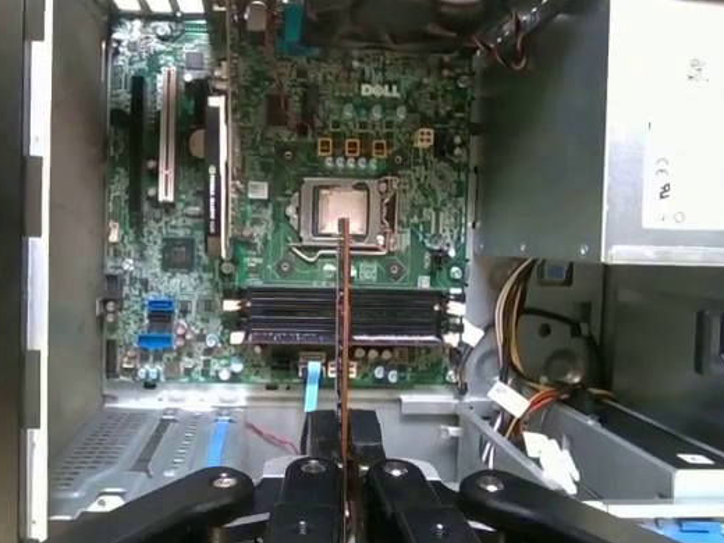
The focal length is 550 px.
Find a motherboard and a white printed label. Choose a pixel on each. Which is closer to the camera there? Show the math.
Motherboard: pixel (270, 144), depth ≈ 37.4 cm
White printed label: pixel (682, 132), depth ≈ 24.1 cm
Compare the depths: 24.1 < 37.4
Closer to the camera: white printed label
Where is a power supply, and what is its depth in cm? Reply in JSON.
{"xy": [549, 117], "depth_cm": 29.0}
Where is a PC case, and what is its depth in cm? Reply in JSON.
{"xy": [6, 272], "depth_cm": 21.5}
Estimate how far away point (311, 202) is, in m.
0.372
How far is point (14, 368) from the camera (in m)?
0.217
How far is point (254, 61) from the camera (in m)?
0.371
